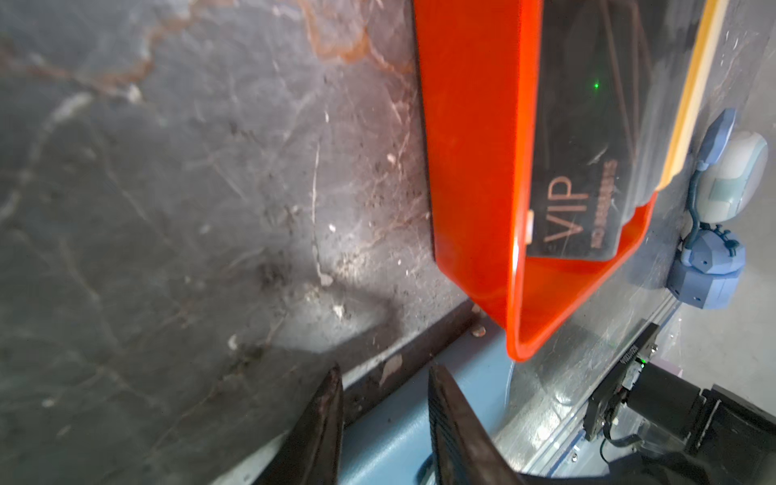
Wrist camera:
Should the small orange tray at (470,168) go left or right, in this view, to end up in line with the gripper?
Left

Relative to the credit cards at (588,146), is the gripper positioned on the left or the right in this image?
Left

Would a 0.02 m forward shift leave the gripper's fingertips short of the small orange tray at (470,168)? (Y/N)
N

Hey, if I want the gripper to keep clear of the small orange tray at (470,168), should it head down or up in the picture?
Down

